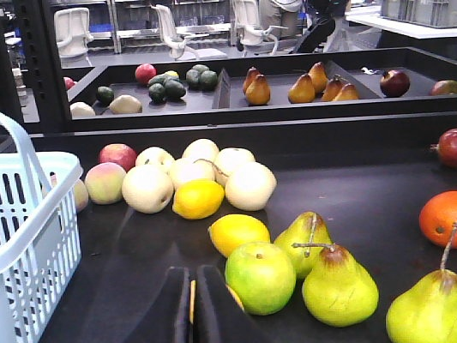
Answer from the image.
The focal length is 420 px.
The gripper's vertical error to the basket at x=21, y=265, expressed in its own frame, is 140 mm down.
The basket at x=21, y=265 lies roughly 331 mm from the fingertips.
